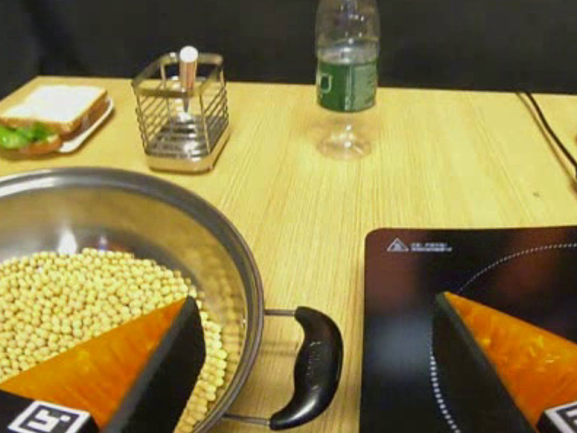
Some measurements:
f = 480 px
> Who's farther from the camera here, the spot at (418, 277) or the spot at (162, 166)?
It would be the spot at (162, 166).
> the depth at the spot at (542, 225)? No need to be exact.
About 381 mm.
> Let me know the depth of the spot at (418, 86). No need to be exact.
Close to 715 mm.
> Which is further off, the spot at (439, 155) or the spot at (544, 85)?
The spot at (544, 85) sits farther back.
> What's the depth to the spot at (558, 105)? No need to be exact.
565 mm.
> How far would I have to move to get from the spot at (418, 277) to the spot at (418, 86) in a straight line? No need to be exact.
Close to 529 mm.
